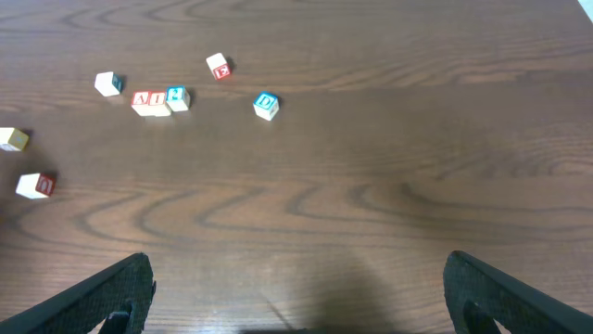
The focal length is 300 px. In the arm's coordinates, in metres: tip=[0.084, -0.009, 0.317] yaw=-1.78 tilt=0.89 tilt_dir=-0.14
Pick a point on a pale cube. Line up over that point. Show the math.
Pale cube: pixel (266, 105)
Going straight down, the gripper lands at: (316, 305)
Offset right in the image ≈ -0.072 m
Offset up in the image ≈ 0.296 m
Image right, in the arm's axes = (cos(yaw), sin(yaw)) = (cos(-1.78), sin(-1.78)) = (-0.208, -0.978)
Image up, in the arm's axes = (-sin(yaw), cos(yaw)) = (0.978, -0.208)
Move = offset right * image right + offset up * image up = -0.072 * (-0.208, -0.978) + 0.296 * (0.978, -0.208) = (0.304, 0.009) m
New position = tip + move = (0.084, -0.009) + (0.304, 0.009) = (0.388, 0.000) m
Distance to move = sqrt(0.304^2 + 0.009^2) = 0.304 m
Lined up to begin with (within 0.02 m)? 0.304 >= 0.02, so no
